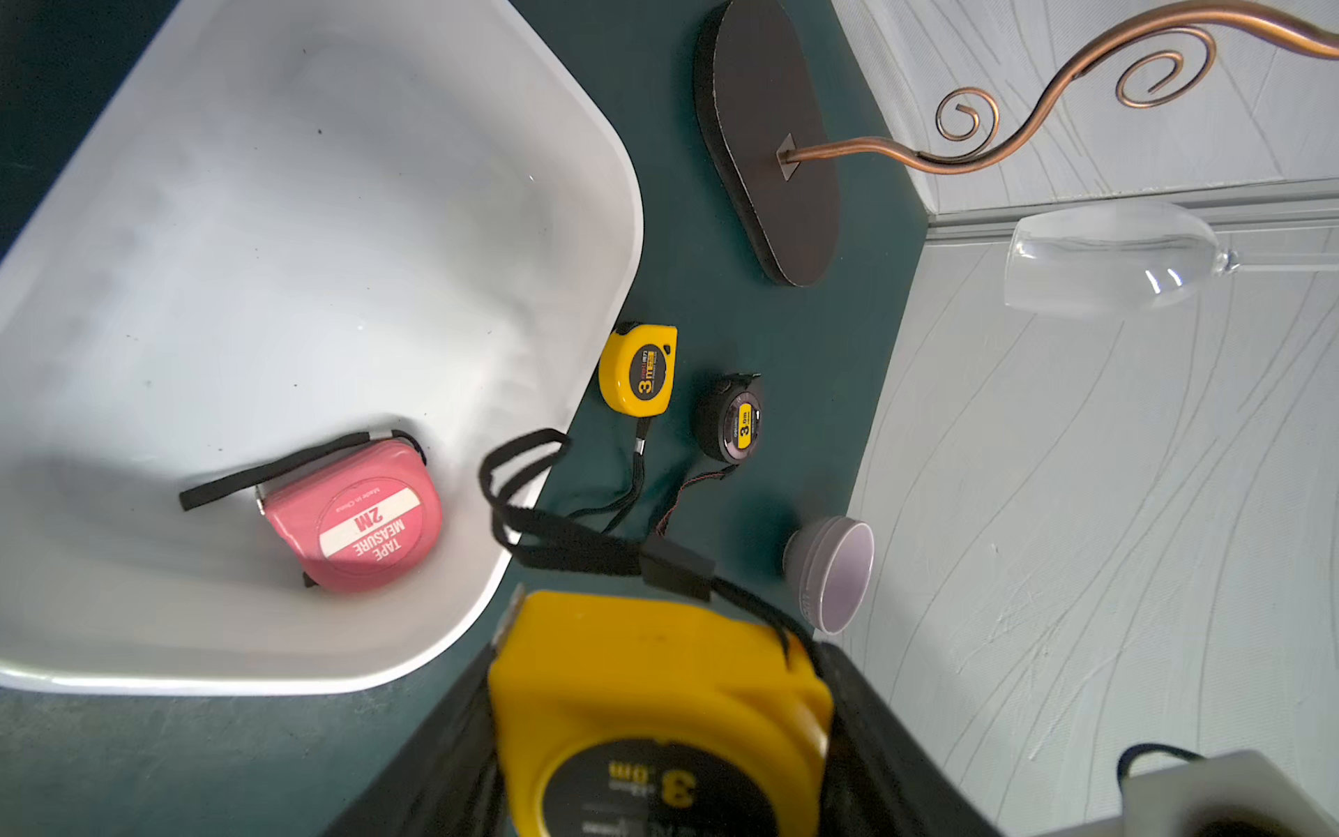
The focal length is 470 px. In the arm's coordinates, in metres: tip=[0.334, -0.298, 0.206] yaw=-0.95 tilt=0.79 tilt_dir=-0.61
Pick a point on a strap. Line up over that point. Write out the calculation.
Strap: pixel (258, 475)
Spot straight below the gripper: (663, 672)
Offset right in the picture ~ -0.051 m
Offset up in the picture ~ 0.004 m
Picture right, in the arm's axes = (cos(yaw), sin(yaw)) = (cos(-0.95), sin(-0.95)) = (0.582, -0.813)
Picture up, in the arm's axes = (-sin(yaw), cos(yaw)) = (0.813, 0.582)
Move = offset right * picture right + offset up * picture up = -0.051 * (0.582, -0.813) + 0.004 * (0.813, 0.582) = (-0.026, 0.044) m
Target = tip + move = (0.334, -0.298) + (-0.026, 0.044) = (0.308, -0.254) m
Length of the move = sqrt((-0.026)**2 + 0.044**2) = 0.051 m
Lined up before the move (within 0.02 m)? 0.051 >= 0.02, so no
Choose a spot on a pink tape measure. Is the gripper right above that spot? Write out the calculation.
Pink tape measure: pixel (356, 515)
Spot straight below the gripper: (663, 672)
Offset right in the picture ~ -0.023 m
Offset up in the picture ~ -0.017 m (as if seen from straight overhead; perspective puts the point's pixel above the landing spot)
Picture right, in the arm's axes = (cos(yaw), sin(yaw)) = (cos(-0.95), sin(-0.95)) = (0.582, -0.813)
Picture up, in the arm's axes = (-sin(yaw), cos(yaw)) = (0.813, 0.582)
Move = offset right * picture right + offset up * picture up = -0.023 * (0.582, -0.813) + (-0.017) * (0.813, 0.582) = (-0.027, 0.009) m
Target = tip + move = (0.334, -0.298) + (-0.027, 0.009) = (0.307, -0.289) m
Length of the move = sqrt((-0.027)**2 + 0.009**2) = 0.028 m
Lined up (within 0.02 m)? 0.028 >= 0.02, so no
